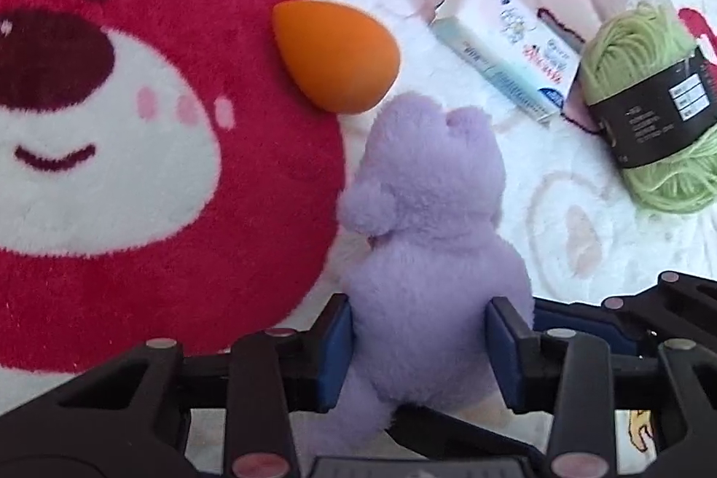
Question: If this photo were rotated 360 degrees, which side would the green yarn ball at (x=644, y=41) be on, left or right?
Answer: Right.

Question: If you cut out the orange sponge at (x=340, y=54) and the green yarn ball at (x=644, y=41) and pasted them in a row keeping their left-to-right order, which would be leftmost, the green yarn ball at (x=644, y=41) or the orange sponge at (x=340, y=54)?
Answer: The orange sponge.

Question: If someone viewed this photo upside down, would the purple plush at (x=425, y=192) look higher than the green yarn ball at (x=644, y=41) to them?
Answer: Yes.

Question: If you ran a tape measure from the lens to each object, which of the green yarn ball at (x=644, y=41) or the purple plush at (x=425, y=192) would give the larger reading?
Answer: The green yarn ball.

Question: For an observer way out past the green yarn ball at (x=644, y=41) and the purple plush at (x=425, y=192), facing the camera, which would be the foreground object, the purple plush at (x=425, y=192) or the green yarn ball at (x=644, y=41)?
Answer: The green yarn ball.

